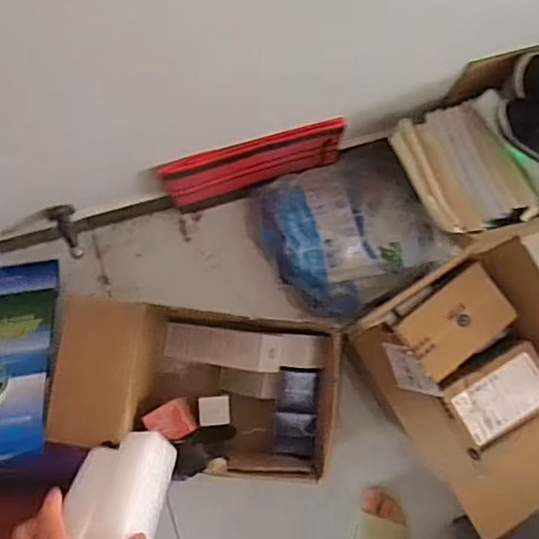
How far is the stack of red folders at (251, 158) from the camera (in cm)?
95.6
